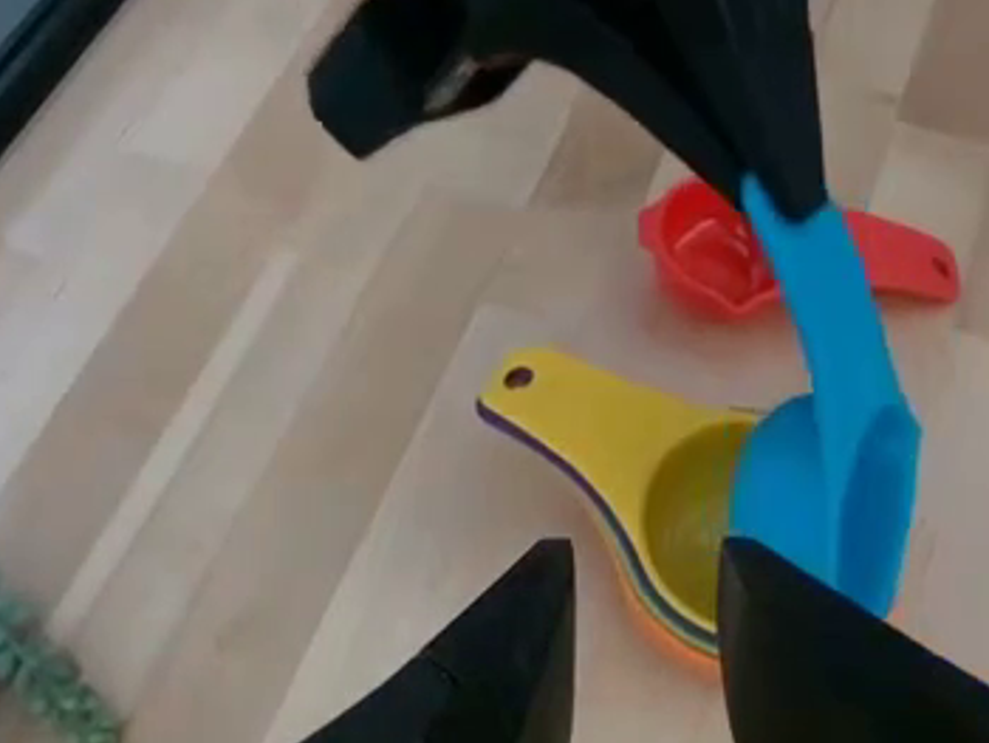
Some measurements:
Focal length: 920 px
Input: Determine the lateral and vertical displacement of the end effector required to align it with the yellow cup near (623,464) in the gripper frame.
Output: 10 millimetres to the right and 56 millimetres down
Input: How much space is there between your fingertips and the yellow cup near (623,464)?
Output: 175 millimetres
